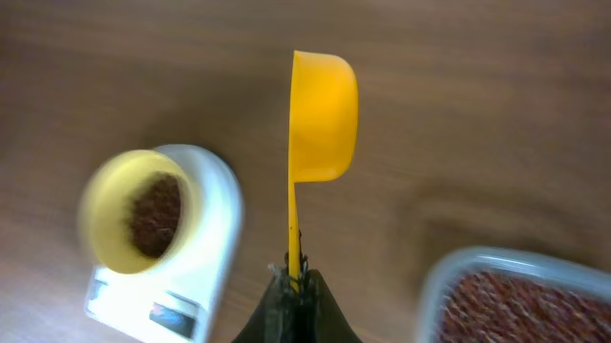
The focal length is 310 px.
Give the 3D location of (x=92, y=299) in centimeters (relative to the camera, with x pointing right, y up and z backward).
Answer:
(-25.1, -15.3, -36.5)

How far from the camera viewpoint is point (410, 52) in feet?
1.151

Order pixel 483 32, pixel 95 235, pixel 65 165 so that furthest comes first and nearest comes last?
1. pixel 65 165
2. pixel 483 32
3. pixel 95 235

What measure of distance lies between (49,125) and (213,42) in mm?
290

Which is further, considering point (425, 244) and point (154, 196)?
point (154, 196)

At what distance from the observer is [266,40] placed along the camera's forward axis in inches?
15.87

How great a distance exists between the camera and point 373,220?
0.320 meters

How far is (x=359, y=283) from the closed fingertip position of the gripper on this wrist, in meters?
0.236

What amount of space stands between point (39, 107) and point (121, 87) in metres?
0.156

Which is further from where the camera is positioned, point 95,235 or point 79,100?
point 79,100

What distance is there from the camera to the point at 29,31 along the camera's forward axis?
53.1cm

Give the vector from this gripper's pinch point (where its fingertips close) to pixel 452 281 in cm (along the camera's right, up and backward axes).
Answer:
(11.0, -4.7, -13.2)

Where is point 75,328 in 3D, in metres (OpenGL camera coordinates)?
(-0.282, -0.195, -0.381)

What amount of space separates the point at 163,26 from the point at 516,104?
0.470 meters

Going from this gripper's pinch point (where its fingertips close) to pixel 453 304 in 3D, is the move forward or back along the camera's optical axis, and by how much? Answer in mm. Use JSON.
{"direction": "forward", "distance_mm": 150}

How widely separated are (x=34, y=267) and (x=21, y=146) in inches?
7.58

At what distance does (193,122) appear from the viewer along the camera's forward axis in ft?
1.323

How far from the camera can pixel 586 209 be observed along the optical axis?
0.276 m

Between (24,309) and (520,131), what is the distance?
634 mm

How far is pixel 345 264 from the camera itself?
318mm

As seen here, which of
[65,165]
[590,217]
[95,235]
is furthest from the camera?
[65,165]

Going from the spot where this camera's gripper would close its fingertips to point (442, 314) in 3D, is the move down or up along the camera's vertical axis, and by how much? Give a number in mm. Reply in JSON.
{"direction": "down", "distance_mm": 80}

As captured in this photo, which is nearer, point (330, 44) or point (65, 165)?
point (330, 44)

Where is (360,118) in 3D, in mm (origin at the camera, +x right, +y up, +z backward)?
(65, 59, -348)

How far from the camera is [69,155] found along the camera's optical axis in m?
0.446

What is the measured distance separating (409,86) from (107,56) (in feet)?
1.457

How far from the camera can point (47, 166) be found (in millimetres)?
452
